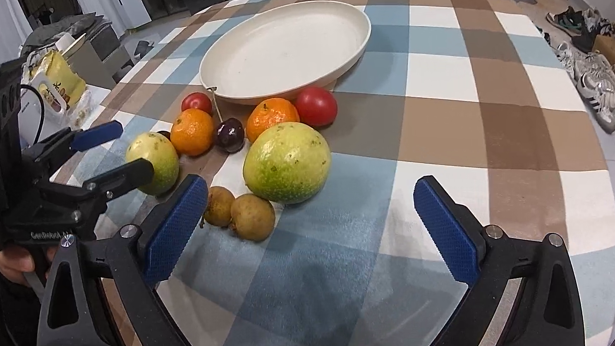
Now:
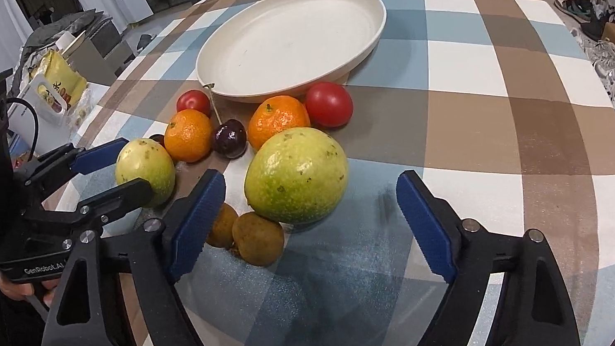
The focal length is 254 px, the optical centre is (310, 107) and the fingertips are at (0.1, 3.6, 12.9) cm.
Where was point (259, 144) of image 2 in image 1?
[255, 136]
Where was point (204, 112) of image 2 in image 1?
[207, 111]
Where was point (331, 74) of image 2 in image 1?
[320, 80]
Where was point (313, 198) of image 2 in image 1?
[300, 177]
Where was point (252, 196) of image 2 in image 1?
[249, 176]
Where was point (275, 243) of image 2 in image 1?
[267, 220]
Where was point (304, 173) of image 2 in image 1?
[293, 156]
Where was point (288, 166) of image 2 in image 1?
[280, 150]
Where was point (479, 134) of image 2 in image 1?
[450, 134]
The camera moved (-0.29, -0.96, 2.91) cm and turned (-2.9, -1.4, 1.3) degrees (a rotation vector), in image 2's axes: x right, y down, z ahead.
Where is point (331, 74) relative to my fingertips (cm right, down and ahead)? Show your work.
Same point in image 1: (320, 80)
Lens distortion: small
Corrected for the turn = (320, 80) rotated by (2.9, 1.4, -1.3) degrees = (326, 67)
Shift in y = 67 - 74 = -7 px, too small to triangulate
Depth ≈ 19.1 cm
Right of the camera = (x - centre x) · depth / focal length = (331 - 310) · 19.1 / 254 = 1.6 cm
Down from the camera = (y - centre y) · depth / focal length = (74 - 107) · 19.1 / 254 = -2.5 cm
Offset = (right, down, depth) - fingertips = (1.6, -2.5, 19.1) - (0.1, 3.6, 12.9) = (1.5, -6.1, 6.2) cm
Is that point where the fingertips would close? no
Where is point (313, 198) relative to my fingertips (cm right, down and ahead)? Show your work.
Same point in image 1: (300, 177)
Lens distortion: small
Corrected for the turn = (300, 177) rotated by (2.9, 1.4, -1.3) degrees = (308, 163)
Shift in y = 163 - 198 = -35 px
Pixels from centre = 163 - 107 = 56 px
Depth = (focal length · move down - pixels from centre · move ahead) / shift = (254 · (-0.96) - 56 · 2.91) / (-35) = (-243.84 - 162.96) / (-35) = -406.8 / (-35) = 11.6 cm
Right of the camera ≈ 0.2 cm
Down from the camera ≈ 4.3 cm
Offset = (right, down, depth) - fingertips = (0.2, 4.3, 11.6) - (0.1, 3.6, 12.9) = (0.1, 0.7, -1.3) cm
Is that point where the fingertips would close? yes
